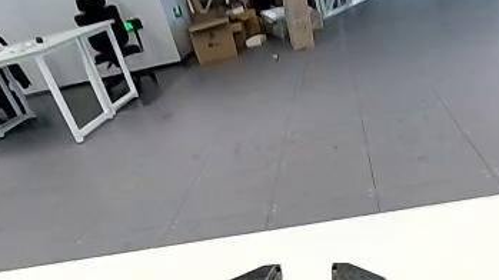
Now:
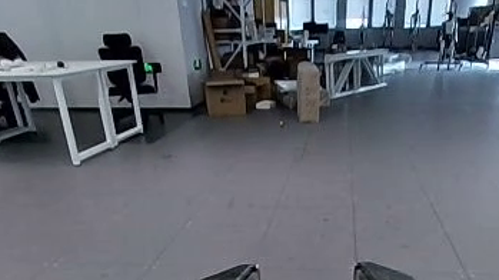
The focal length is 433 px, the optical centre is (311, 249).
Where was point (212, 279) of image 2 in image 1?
on the gripper
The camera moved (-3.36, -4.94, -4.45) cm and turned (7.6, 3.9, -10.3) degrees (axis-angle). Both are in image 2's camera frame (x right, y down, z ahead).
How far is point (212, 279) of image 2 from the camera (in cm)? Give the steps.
Same point in image 1: it moves with the camera, so can't triangulate
Estimated depth ≈ 8.4 cm
